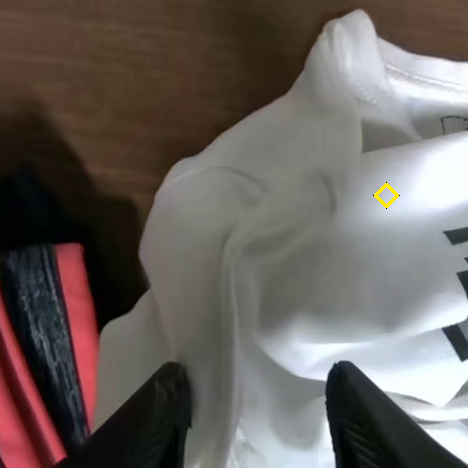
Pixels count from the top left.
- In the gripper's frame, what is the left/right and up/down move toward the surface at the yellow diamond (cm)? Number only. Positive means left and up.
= [-5, 1]
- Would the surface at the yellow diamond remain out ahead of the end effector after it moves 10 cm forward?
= Nope
